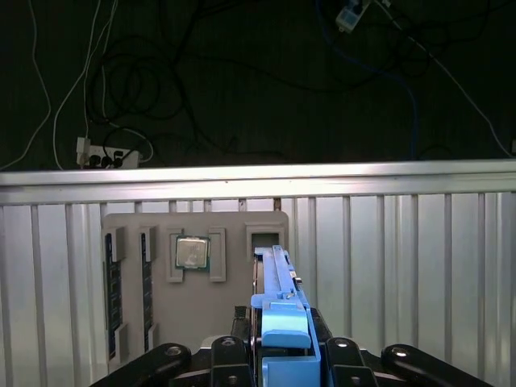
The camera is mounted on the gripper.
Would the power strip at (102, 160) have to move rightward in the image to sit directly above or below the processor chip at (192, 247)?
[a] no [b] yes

[b]

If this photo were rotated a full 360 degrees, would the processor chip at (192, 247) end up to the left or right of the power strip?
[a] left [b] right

[b]

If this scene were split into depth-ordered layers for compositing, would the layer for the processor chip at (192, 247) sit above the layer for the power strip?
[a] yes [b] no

[a]

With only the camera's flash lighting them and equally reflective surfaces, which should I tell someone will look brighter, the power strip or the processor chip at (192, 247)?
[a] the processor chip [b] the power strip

[a]

